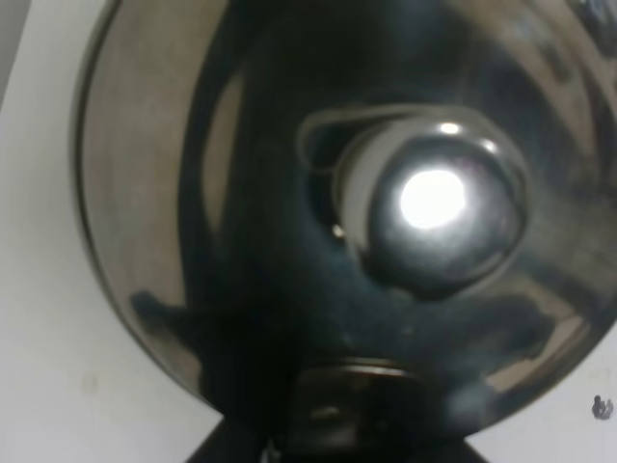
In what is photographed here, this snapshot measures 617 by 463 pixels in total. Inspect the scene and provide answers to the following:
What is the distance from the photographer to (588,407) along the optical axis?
29.2 centimetres

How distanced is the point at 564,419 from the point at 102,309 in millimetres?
255

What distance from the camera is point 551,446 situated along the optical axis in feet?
0.964

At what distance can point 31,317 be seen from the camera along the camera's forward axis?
0.348 metres

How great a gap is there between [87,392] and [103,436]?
0.088ft

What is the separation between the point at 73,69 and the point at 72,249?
10.6 cm

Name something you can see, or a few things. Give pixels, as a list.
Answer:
- teapot (386, 222)

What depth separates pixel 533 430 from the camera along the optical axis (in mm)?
296

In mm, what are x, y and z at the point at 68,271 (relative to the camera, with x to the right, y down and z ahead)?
(-143, 21, 344)

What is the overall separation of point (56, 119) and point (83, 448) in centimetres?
19.2

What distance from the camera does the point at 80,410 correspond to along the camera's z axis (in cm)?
34.0

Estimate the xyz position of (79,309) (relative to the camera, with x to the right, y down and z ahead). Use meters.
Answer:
(-0.136, 0.043, 0.341)

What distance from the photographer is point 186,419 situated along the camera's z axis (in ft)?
1.065

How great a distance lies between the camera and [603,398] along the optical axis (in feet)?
0.951

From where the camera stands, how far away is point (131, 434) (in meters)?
0.332
